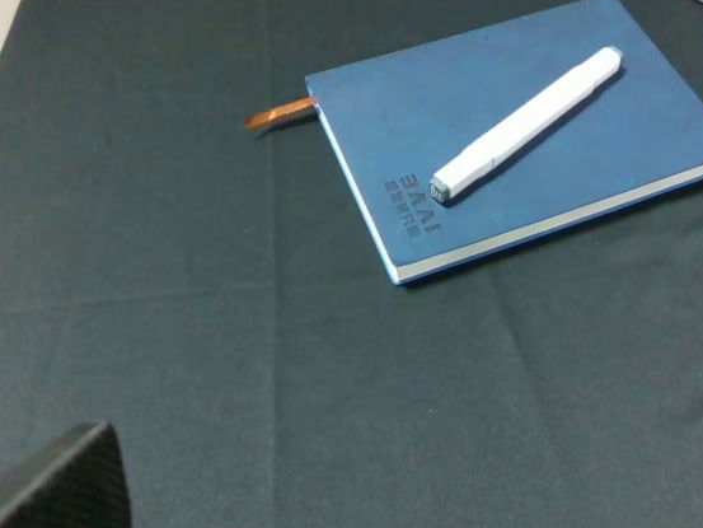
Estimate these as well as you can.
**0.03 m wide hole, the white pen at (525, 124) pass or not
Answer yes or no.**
Yes.

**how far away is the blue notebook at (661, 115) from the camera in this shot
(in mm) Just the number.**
441

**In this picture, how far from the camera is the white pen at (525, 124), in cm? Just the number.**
42.4

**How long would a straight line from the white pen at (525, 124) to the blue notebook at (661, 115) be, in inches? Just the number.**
3.2

